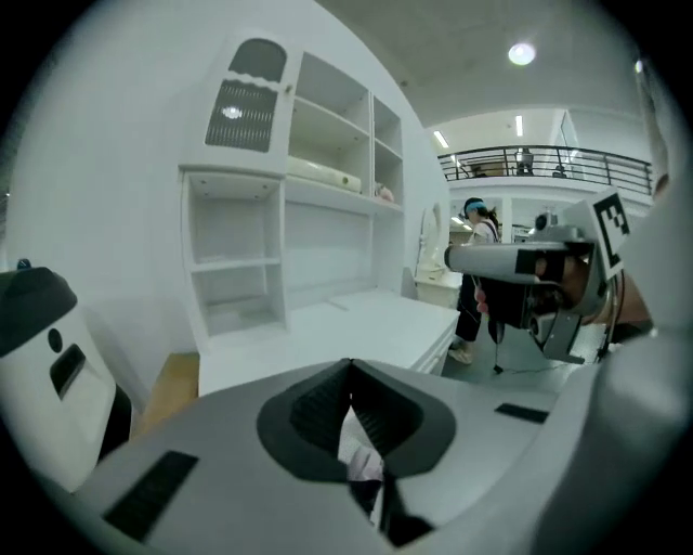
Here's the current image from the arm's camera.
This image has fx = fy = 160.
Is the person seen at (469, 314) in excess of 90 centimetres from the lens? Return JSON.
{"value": true}
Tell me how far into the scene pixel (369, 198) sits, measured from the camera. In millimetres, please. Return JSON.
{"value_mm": 675}
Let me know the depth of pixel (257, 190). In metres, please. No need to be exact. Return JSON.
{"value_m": 0.46}
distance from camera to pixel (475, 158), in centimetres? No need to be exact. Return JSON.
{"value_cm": 274}
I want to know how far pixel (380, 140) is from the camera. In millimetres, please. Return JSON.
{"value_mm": 840}
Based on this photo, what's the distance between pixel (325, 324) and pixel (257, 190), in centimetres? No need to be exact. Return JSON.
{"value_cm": 54}
